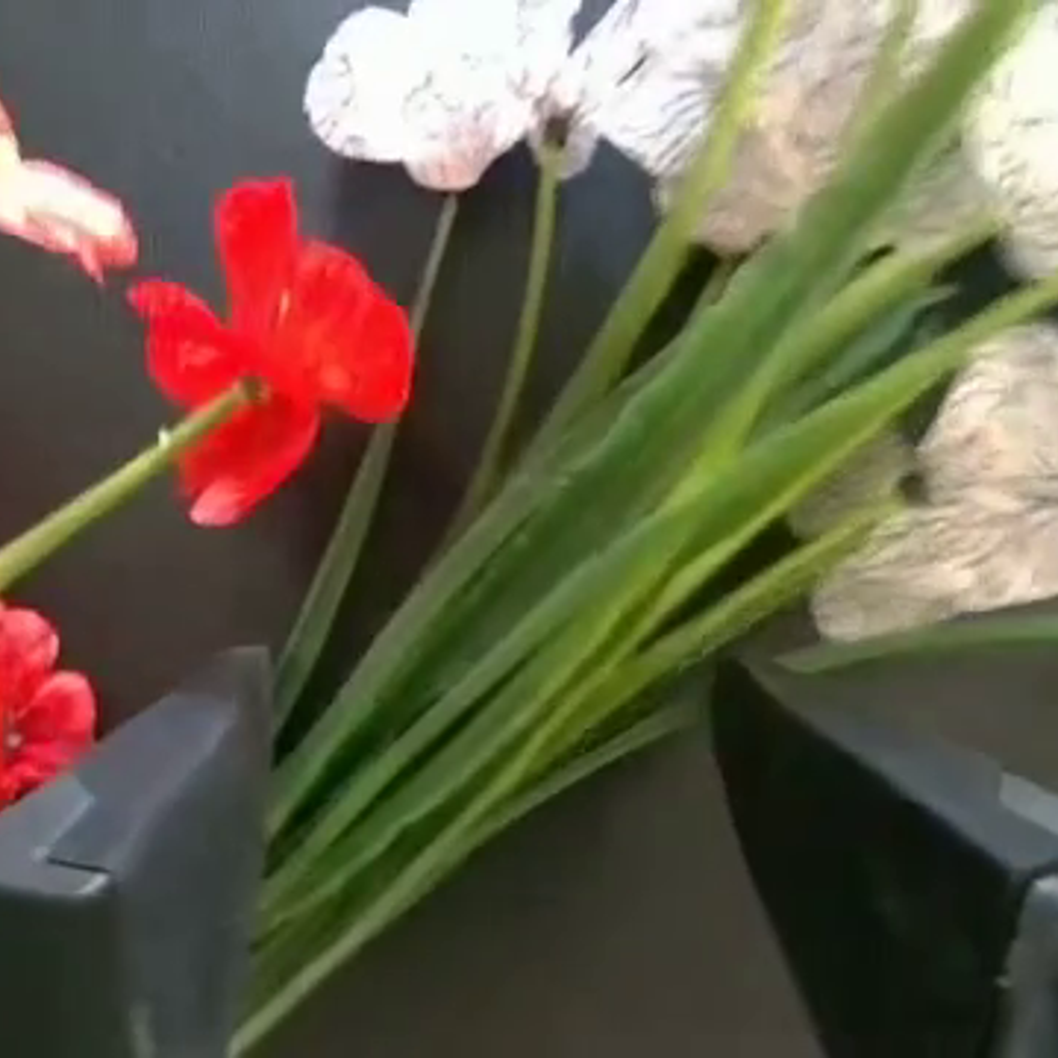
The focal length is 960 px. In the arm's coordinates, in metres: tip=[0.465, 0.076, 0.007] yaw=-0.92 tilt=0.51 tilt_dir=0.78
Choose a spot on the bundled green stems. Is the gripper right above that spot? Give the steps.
Bundled green stems: pixel (568, 592)
Going straight down, the gripper lands at: (534, 696)
Offset right in the picture ≈ 0.003 m
Offset up in the picture ≈ 0.010 m
Picture right, in the arm's axes = (cos(yaw), sin(yaw)) = (cos(-0.92), sin(-0.92)) = (0.606, -0.796)
Picture up, in the arm's axes = (-sin(yaw), cos(yaw)) = (0.796, 0.606)
Move = offset right · picture right + offset up · picture up = 0.003 · (0.606, -0.796) + 0.010 · (0.796, 0.606) = (0.010, 0.004) m
New position = tip + move = (0.465, 0.076) + (0.010, 0.004) = (0.475, 0.080) m
Distance to move = √(0.010² + 0.004²) = 0.011 m
Lined up (within 0.02 m)? 0.011 < 0.02, so yes
